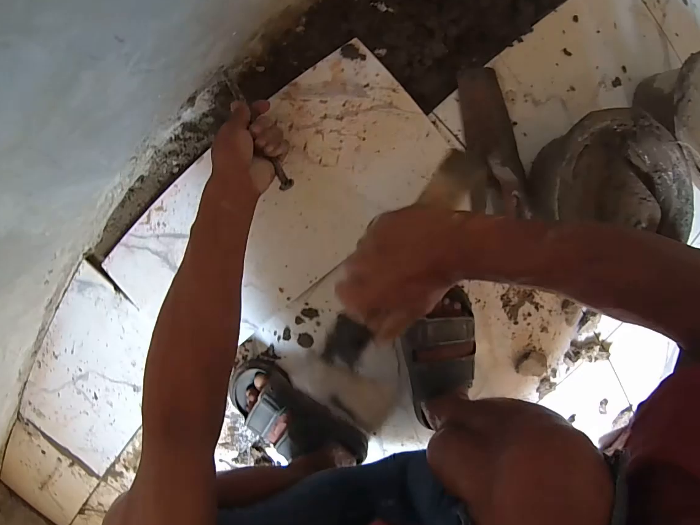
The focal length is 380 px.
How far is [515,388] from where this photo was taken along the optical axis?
606 millimetres

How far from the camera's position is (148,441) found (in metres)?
0.249

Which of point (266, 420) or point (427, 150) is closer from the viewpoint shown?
point (427, 150)

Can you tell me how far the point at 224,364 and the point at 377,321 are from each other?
0.144 metres

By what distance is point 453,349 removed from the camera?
49.7cm

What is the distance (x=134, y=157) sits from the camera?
0.392 meters

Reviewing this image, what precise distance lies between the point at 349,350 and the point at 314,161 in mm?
260

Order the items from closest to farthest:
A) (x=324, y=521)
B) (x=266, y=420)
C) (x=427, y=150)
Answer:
(x=324, y=521) → (x=427, y=150) → (x=266, y=420)

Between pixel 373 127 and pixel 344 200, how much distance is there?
10.4 centimetres

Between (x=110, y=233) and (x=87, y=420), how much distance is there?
423 millimetres

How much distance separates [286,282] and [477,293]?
0.919ft

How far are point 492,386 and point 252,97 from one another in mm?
594

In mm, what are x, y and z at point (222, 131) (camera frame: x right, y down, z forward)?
(-135, -146, 377)

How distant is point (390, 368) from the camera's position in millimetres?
575

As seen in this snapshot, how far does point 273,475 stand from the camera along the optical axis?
1.232ft

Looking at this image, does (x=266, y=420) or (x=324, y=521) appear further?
(x=266, y=420)

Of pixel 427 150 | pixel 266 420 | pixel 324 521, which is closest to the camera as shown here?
pixel 324 521

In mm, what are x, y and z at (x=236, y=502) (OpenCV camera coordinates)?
(-108, 225, 294)

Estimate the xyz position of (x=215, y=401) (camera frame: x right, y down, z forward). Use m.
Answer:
(-0.119, 0.119, 0.300)

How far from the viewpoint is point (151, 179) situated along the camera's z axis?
494 millimetres

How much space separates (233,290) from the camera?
1.125ft

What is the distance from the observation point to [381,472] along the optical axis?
1.397ft
